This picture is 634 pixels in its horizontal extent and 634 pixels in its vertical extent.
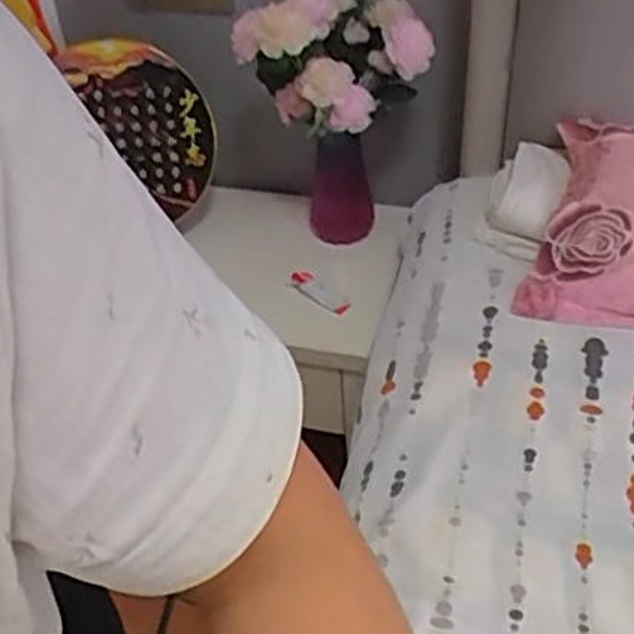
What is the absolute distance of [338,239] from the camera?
1395mm

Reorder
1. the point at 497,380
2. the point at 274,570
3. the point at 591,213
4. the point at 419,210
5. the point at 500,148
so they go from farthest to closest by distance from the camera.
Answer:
the point at 419,210 → the point at 500,148 → the point at 591,213 → the point at 497,380 → the point at 274,570

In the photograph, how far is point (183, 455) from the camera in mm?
259

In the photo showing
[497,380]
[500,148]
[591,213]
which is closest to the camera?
[497,380]

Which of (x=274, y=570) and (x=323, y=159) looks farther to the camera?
(x=323, y=159)

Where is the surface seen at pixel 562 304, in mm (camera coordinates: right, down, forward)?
(285, -14, 1001)

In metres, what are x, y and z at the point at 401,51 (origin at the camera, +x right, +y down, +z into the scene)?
(0.112, -0.351, 1.162)

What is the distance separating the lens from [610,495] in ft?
2.704

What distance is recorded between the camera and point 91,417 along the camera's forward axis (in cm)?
22.9

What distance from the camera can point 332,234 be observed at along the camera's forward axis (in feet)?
4.559

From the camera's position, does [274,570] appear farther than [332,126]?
No

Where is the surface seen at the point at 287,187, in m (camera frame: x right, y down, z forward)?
(-0.047, -0.205, 1.378)

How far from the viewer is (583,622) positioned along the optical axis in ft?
2.356

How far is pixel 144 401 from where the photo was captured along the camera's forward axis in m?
0.243

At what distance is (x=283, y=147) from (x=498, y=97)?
354 mm

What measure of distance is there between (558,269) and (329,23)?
17.66 inches

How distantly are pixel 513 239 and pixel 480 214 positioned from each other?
2.63 inches

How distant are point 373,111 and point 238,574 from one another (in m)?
1.008

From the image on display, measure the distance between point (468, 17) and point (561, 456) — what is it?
0.549m

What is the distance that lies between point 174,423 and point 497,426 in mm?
682

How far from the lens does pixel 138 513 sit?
25.4cm

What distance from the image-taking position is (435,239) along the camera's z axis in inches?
44.55
